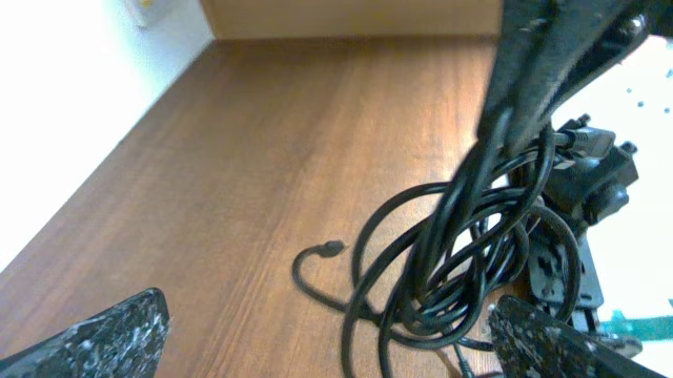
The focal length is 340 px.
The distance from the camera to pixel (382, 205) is 51.0 centimetres.
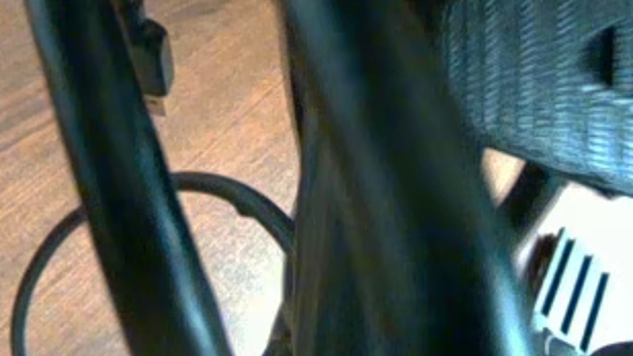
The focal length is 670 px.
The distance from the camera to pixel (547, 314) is 49.6 centimetres.
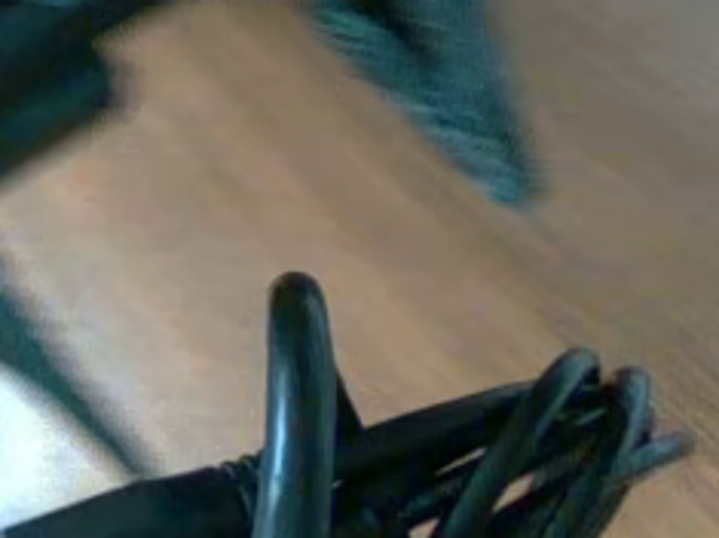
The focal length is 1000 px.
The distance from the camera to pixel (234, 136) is 64.4 centimetres.
